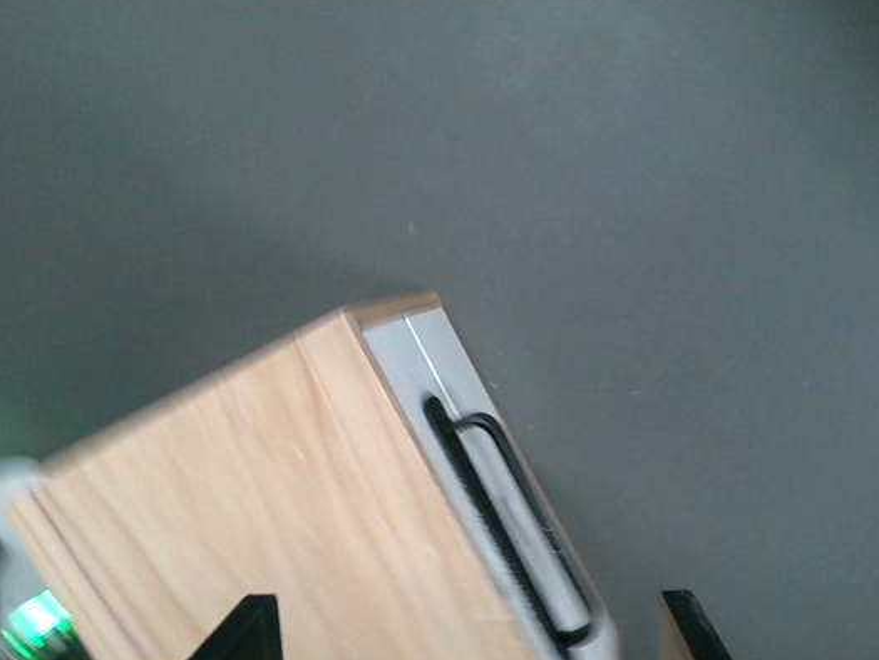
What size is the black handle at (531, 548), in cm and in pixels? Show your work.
Real size ≈ 16.9 cm
Edges: (461, 417), (582, 641)
Size in the image = √((582 - 461)² + (641 - 417)²) = 255 px
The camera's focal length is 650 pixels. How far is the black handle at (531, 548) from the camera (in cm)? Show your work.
Distance = focal length · real size / size in the image = 650 · 16.9 / 255 = 43.1 cm
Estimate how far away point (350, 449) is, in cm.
35.5
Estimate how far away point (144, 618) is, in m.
0.394
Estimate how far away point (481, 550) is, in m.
0.370
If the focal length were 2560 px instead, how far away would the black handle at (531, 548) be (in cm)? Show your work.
Distance = focal length · real size / size in the image = 2560 · 16.9 / 255 = 169.7 cm
